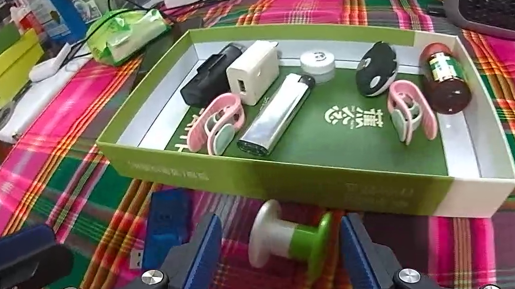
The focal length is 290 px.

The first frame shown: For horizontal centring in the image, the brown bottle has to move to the left.
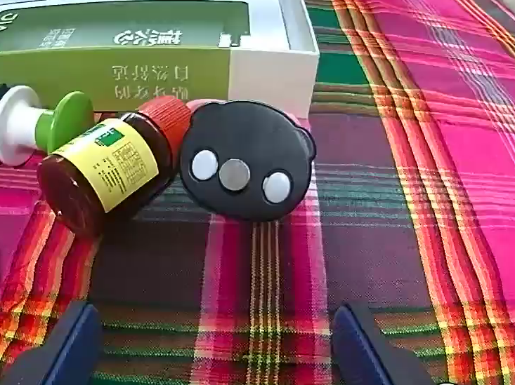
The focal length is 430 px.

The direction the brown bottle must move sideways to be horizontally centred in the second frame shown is right.
